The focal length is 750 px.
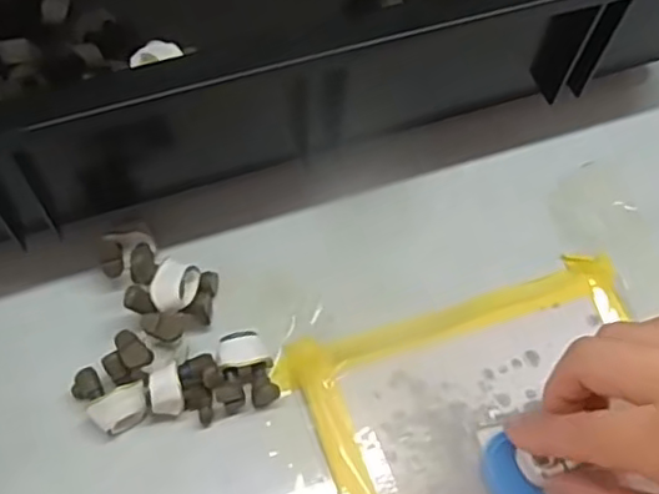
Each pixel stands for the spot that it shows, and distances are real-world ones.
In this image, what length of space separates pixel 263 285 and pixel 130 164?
0.086m

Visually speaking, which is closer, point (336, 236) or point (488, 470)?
point (488, 470)

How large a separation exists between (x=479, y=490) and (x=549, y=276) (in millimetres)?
105

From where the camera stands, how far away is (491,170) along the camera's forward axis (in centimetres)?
37.0

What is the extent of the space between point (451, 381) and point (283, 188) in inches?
4.93

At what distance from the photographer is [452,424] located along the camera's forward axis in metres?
0.315

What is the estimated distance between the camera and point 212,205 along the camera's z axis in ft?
1.194

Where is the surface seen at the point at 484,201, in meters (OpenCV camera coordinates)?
(0.076, -0.023, 0.364)

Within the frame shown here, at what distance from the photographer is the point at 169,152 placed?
1.187 ft

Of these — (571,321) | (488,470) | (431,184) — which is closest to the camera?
(488,470)

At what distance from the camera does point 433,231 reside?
358mm

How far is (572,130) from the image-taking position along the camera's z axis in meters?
0.380

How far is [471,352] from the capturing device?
330 millimetres

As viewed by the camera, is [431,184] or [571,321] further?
[431,184]

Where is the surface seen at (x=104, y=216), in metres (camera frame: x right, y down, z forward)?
(-0.103, -0.015, 0.345)

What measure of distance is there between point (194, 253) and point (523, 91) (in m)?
0.183

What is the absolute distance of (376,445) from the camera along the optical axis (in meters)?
0.309

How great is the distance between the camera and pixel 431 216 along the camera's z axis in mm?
362

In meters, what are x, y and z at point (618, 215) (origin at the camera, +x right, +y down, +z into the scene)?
(0.143, -0.016, 0.367)

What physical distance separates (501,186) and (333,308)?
0.104m

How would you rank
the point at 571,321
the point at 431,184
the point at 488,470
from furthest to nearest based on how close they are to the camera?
the point at 431,184 → the point at 571,321 → the point at 488,470

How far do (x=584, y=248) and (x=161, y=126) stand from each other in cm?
21.2

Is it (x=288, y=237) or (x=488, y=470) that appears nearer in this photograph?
(x=488, y=470)
